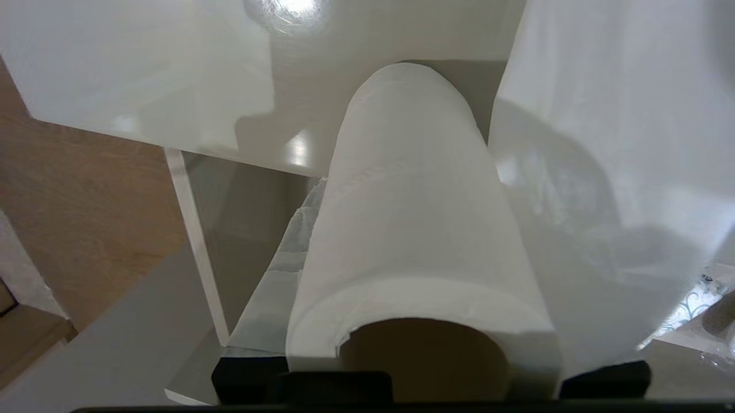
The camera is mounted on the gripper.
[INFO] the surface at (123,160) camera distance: 44 in
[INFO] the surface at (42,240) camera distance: 56 in
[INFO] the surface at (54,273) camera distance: 59 in
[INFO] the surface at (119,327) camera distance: 34 in
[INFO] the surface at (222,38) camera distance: 6 in
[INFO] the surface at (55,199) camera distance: 50 in
